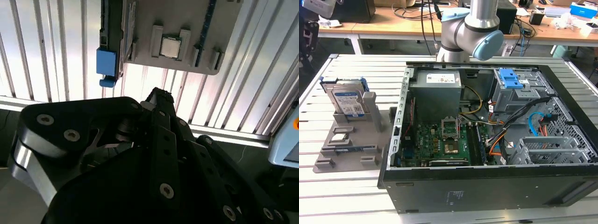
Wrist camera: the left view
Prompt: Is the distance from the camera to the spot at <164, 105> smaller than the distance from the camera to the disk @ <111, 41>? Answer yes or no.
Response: yes

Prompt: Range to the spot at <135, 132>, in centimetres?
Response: 11.2 cm

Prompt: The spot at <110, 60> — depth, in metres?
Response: 0.197 m

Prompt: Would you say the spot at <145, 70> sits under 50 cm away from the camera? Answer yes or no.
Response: yes

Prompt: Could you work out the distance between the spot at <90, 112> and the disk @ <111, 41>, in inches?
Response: 4.9 in

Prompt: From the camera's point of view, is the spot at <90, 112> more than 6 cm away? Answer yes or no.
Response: yes

